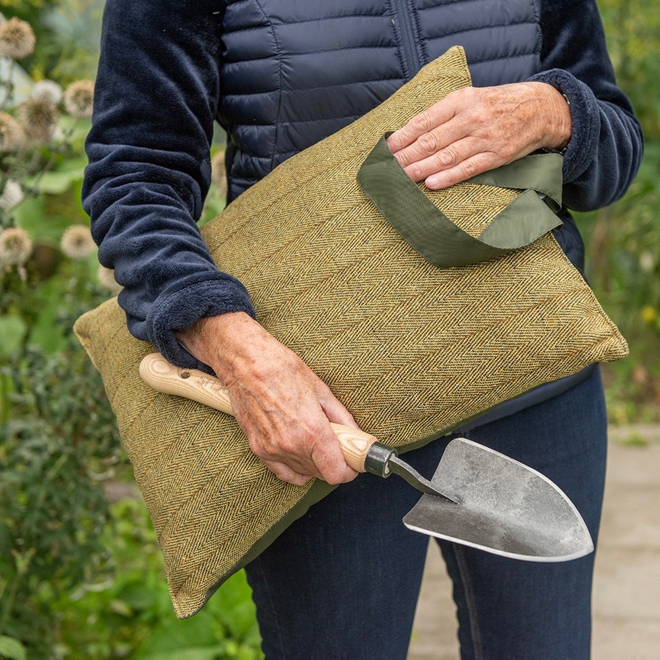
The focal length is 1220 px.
Prompt: What is the depth value of the trowel wooden handle?
Response: That's 882 mm.

Prompt: What is the depth value of the spot at pixel 555,503?
Response: That's 856 mm.

Prompt: What is the depth value of the garden trowel?
Response: That's 883 mm.

Prompt: What is the depth value of the tweed kneeler cushion?
Response: That's 875 mm.

Prompt: What is the depth value of the fleece cuff at 579,119?
Response: That's 904 mm.

Prompt: What is the depth value of the spot at pixel 349,341?
Response: That's 873 mm.

